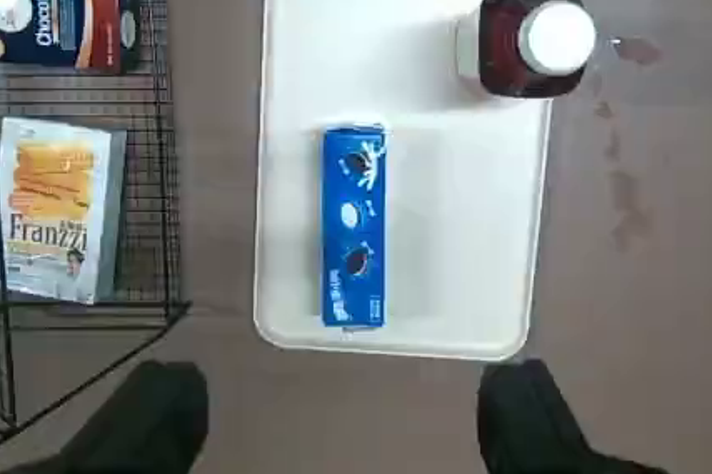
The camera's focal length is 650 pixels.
Of the Oriental Leaf beverage and the blue Oreo cookies, the one in front from the camera's view is the Oriental Leaf beverage.
From the image, the width of the Franzzi packet is estimated at 10.1cm.
Seen from the camera, the white tray lies at a depth of 58.7cm.
For one of the blue Oreo cookies, the width is 5.3cm.
